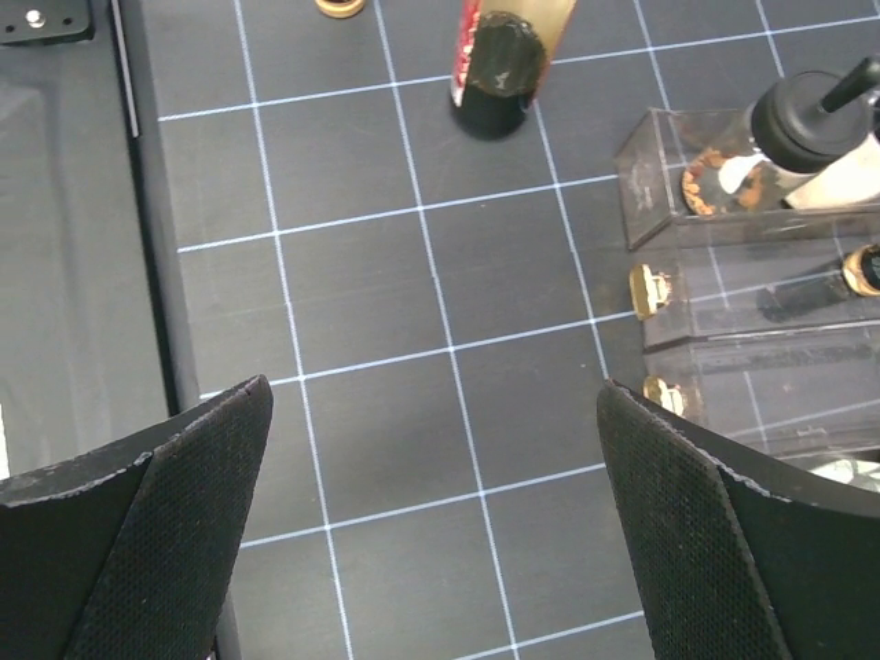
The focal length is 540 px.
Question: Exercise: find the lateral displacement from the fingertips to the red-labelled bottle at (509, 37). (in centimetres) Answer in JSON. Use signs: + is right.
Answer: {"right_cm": 4.0}

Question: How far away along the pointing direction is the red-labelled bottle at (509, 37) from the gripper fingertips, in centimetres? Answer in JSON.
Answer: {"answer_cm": 24.4}

